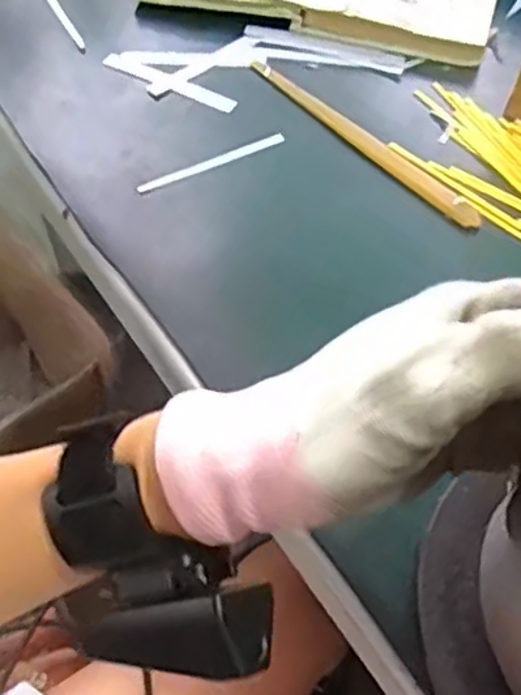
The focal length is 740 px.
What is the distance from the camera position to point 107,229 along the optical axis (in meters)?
0.494

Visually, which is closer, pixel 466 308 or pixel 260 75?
pixel 466 308

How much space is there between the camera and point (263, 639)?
0.252 metres

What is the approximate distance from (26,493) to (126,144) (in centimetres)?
33.3

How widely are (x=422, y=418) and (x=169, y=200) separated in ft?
1.137

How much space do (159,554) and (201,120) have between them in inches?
14.34

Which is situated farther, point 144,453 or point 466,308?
point 144,453

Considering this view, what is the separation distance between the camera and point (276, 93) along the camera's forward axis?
540 millimetres

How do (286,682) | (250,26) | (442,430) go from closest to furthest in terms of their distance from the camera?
(442,430) → (286,682) → (250,26)

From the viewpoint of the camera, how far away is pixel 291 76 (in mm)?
552

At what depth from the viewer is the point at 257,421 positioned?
22.2cm

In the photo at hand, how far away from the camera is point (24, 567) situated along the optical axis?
10.22 inches

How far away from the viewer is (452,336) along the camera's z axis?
0.638 ft

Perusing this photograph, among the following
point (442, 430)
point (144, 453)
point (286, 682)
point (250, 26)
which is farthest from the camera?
point (250, 26)

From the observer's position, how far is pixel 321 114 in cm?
52.2

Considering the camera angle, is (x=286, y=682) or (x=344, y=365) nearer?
(x=344, y=365)

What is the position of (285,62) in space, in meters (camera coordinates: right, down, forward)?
(0.019, -0.217, 0.562)

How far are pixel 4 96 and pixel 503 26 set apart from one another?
392 mm

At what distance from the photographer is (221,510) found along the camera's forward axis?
0.750ft

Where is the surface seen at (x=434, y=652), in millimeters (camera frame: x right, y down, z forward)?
(79, 138, 332)

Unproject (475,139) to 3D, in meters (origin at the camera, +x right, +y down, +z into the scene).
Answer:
(0.151, -0.146, 0.518)

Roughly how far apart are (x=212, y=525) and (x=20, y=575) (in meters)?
0.080

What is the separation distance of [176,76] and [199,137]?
0.063m
